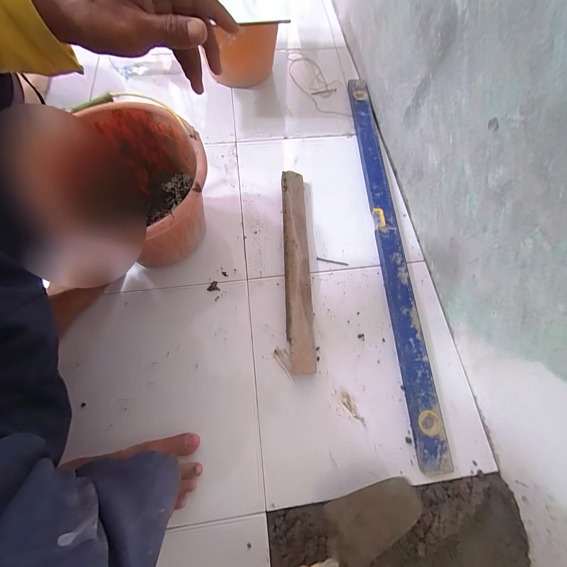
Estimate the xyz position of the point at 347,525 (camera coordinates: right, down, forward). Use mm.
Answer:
(91, 343, 376)

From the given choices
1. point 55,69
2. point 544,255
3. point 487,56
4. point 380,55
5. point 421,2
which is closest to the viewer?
point 55,69

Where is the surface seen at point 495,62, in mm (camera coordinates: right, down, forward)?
(311, -325, 389)

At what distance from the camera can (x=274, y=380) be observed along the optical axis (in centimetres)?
49.3

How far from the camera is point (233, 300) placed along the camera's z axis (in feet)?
1.791

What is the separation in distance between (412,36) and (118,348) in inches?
34.73

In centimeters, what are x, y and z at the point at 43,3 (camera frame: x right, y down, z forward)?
(-21.9, -25.7, 24.3)

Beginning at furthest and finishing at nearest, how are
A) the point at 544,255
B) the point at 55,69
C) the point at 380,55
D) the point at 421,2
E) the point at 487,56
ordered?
the point at 380,55, the point at 421,2, the point at 487,56, the point at 544,255, the point at 55,69

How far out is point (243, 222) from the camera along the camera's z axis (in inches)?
24.09

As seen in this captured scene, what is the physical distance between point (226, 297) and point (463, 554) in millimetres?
574

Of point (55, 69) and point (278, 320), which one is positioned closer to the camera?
point (55, 69)

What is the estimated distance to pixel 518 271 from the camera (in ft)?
1.271

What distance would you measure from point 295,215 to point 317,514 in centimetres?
54.2

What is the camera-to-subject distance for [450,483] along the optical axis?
1.448ft

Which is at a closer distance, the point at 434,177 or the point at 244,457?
the point at 244,457

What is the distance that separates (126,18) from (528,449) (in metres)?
0.730

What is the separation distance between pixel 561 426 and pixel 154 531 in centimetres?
48.7

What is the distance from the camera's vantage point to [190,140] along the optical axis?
0.447 meters

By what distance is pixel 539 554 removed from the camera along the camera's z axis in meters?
0.393

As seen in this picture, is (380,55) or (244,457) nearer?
(244,457)

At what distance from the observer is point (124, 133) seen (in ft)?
1.681

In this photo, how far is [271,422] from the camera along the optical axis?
467mm

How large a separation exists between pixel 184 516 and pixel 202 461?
0.074 metres
